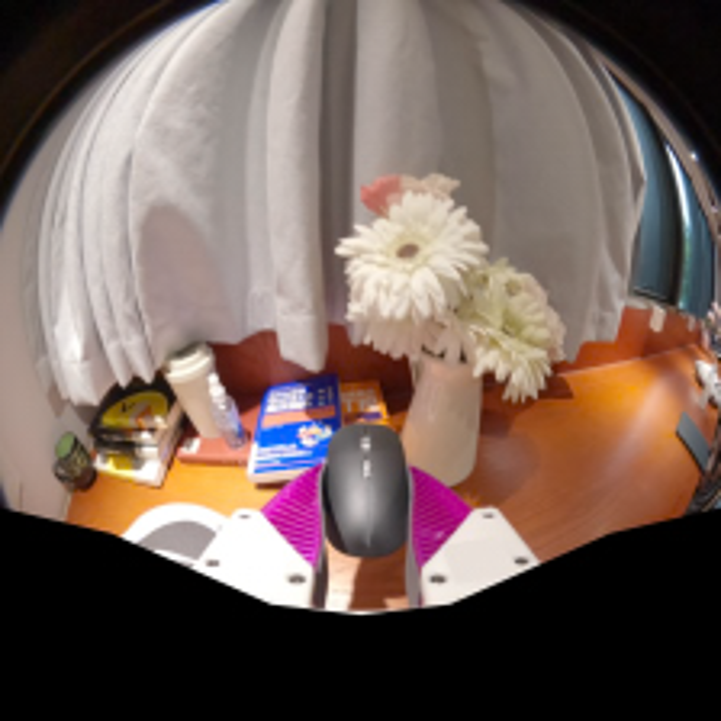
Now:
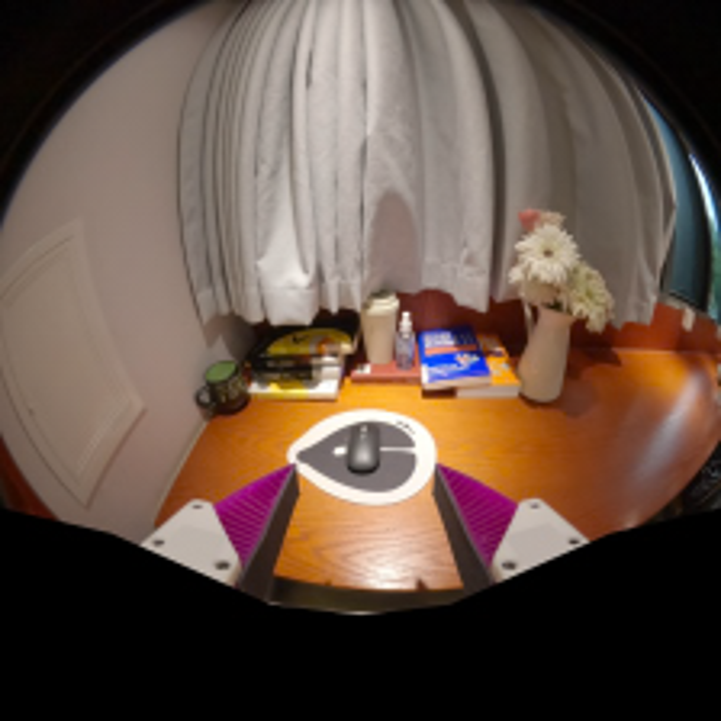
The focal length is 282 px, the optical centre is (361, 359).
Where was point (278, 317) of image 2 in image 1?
[74, 395]
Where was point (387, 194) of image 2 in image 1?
[154, 210]
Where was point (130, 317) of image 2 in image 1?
out of view
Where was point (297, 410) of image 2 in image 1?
[128, 494]
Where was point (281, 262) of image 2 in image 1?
[66, 328]
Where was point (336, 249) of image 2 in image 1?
[108, 303]
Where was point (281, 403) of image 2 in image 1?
[117, 484]
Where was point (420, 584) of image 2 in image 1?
out of view
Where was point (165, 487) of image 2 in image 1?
out of view
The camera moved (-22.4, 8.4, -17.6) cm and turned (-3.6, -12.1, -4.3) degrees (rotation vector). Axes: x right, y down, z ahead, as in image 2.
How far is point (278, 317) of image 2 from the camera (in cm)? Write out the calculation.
Match in image 1: (74, 395)
Lens distortion: too large to triangulate
Depth ≈ 49.9 cm
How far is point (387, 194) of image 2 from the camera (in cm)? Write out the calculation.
Match in image 1: (154, 210)
Lens distortion: too large to triangulate
Depth ≈ 43.5 cm
